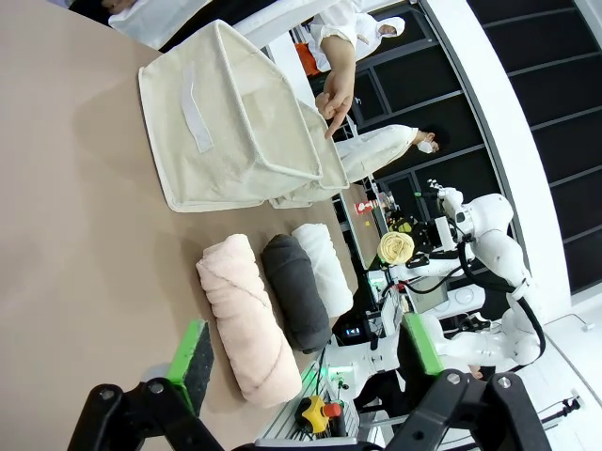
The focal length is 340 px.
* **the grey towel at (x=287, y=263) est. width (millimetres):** 67
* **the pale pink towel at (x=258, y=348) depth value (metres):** 0.379
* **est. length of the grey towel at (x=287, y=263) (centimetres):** 20.5
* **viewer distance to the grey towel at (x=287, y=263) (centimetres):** 55.1
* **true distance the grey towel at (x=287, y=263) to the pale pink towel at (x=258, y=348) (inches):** 7.6
